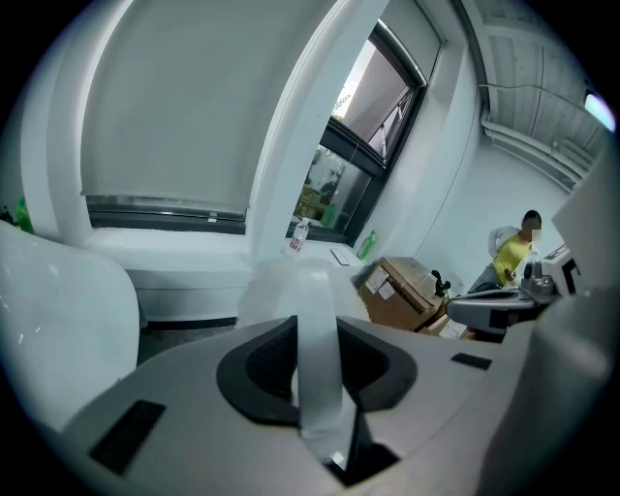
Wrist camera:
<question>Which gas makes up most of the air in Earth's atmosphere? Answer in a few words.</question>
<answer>Nitrogen</answer>
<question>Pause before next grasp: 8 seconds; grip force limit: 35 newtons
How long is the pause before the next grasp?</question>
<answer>8 seconds</answer>
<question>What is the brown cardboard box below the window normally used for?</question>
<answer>It is normally used for storing, packing or shipping things.</answer>
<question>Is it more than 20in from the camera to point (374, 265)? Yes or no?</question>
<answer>Yes.</answer>
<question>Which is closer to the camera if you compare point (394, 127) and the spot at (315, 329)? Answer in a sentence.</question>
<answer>Of point (394, 127) and the spot at (315, 329), the lower depth value goes to the spot at (315, 329).</answer>
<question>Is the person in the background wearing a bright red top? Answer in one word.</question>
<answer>No</answer>
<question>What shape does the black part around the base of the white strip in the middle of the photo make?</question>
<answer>It makes a rounded, curved shape, a bit like a U or an oval.</answer>
